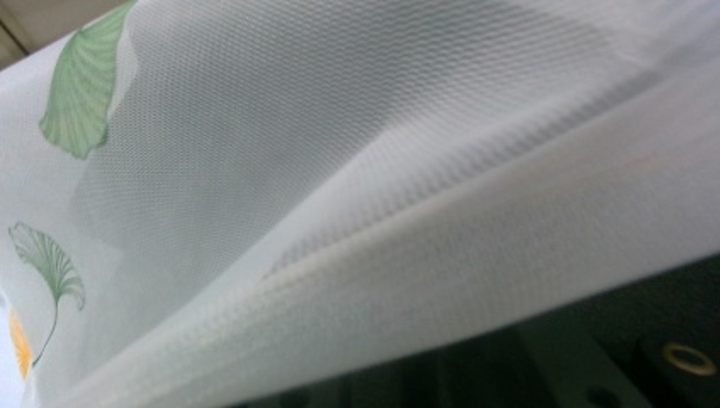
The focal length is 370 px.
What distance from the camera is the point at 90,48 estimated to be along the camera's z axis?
0.12m

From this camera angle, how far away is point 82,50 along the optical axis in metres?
0.12

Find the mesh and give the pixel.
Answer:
(340,170)
